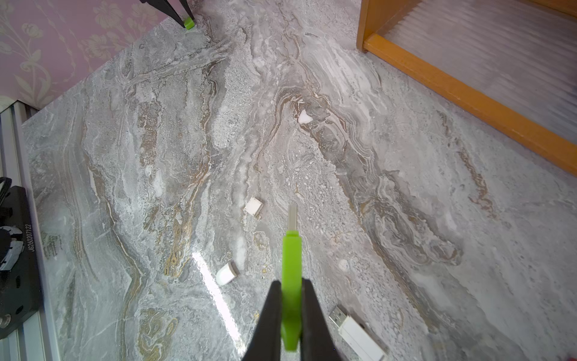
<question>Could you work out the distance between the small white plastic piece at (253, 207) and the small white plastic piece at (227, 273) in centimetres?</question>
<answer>7.2 centimeters.</answer>
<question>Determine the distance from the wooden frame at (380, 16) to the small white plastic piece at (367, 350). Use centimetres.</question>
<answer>34.9 centimeters.</answer>
